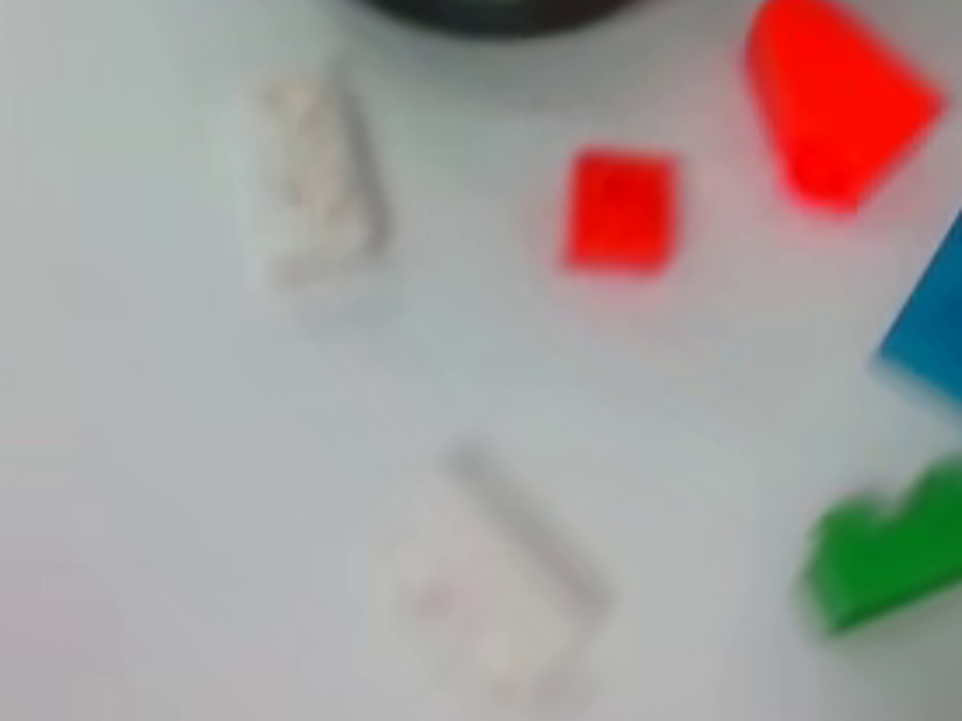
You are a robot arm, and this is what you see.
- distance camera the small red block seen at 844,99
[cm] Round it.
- around 33 cm
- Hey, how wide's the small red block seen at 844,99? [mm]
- around 30 mm
